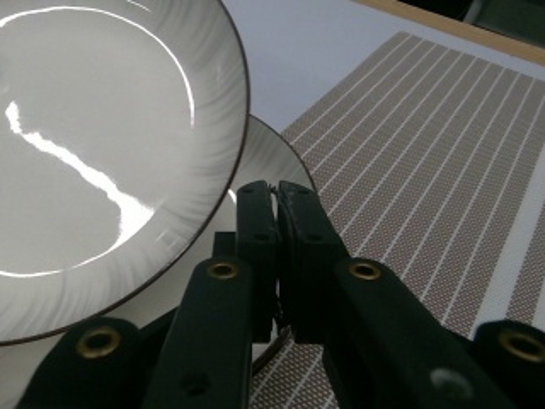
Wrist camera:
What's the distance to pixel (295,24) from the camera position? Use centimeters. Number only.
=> 36.6
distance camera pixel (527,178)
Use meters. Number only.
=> 0.254
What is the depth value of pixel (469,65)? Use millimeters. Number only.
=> 344
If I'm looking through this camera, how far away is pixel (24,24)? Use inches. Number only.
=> 6.7
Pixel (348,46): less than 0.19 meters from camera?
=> no
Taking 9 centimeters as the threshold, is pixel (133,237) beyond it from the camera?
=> yes
